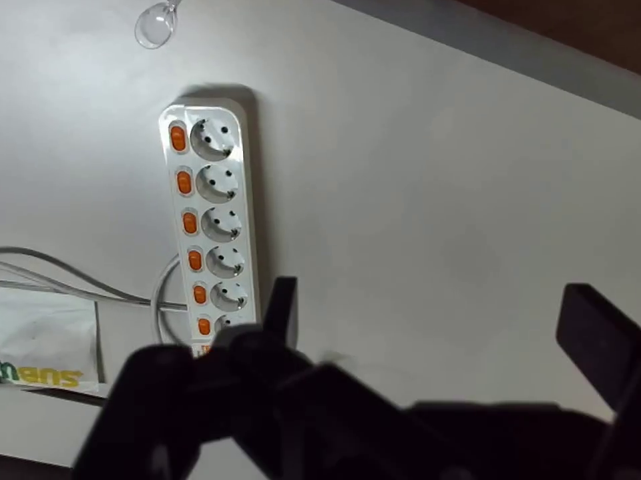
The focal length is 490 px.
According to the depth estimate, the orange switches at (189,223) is 19.0 inches from the camera.
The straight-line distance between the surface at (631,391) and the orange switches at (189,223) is 17.2 inches.
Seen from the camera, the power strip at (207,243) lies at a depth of 19.4 inches.
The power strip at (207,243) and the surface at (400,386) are 13.1 inches apart.
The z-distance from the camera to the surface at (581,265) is 21.6 inches.
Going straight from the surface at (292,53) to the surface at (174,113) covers 4.6 inches.
